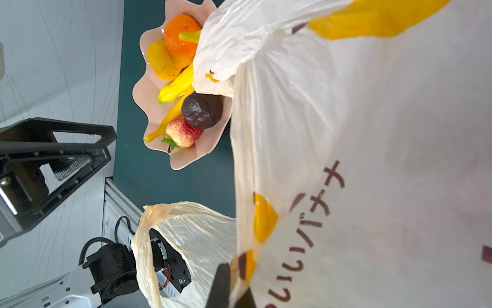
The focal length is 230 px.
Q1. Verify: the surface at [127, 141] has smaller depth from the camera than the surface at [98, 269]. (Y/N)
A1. N

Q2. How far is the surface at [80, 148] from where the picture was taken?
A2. 17 centimetres

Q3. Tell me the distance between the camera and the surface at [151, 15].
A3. 49 centimetres

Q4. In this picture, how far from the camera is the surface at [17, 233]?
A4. 15 centimetres

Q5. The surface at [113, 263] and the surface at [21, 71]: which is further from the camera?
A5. The surface at [21, 71]

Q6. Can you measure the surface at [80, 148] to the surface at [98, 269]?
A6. 31 centimetres

